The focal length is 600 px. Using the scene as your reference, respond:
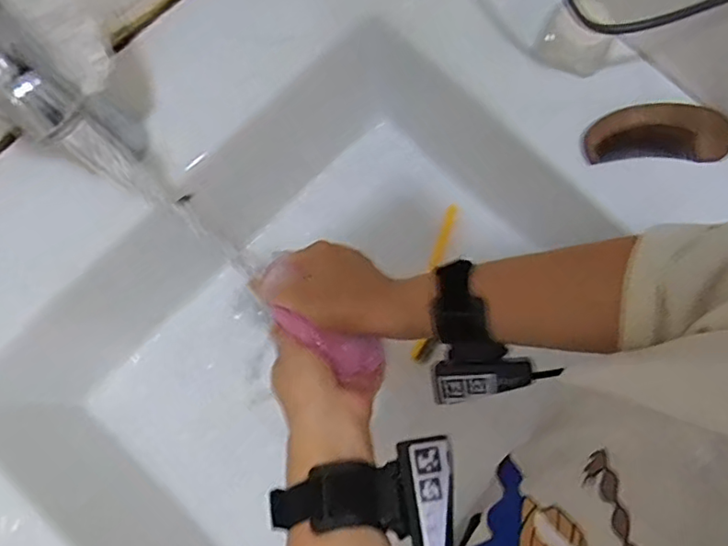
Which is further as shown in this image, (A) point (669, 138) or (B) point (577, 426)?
(A) point (669, 138)

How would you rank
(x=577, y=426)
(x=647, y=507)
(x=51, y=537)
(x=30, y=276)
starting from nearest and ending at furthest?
(x=647, y=507), (x=577, y=426), (x=51, y=537), (x=30, y=276)

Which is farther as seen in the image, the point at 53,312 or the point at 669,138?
the point at 53,312

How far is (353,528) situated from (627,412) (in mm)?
163

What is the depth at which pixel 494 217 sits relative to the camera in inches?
24.19

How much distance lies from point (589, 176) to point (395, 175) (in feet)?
0.727

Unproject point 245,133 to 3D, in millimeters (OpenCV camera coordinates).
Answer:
(-102, -124, 557)

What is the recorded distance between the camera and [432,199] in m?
0.639

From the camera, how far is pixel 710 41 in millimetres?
438

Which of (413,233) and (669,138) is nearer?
(669,138)

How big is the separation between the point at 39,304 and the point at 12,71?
31.8 centimetres

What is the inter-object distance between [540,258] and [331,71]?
1.000 ft

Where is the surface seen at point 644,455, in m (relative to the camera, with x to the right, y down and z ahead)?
(0.115, 0.075, 0.231)

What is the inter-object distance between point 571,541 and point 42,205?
0.501m

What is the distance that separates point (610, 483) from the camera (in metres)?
0.235

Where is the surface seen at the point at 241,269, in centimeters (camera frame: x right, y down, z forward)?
(-11.2, -0.3, 58.8)

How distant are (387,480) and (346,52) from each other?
1.250ft

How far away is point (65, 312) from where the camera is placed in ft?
1.848

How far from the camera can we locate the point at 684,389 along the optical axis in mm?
239

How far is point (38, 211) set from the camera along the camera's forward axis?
1.806 feet

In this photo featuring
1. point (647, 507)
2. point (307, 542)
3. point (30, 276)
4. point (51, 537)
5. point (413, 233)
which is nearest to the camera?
point (647, 507)

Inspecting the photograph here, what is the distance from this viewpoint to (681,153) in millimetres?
471

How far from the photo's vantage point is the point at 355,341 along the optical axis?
0.432 m
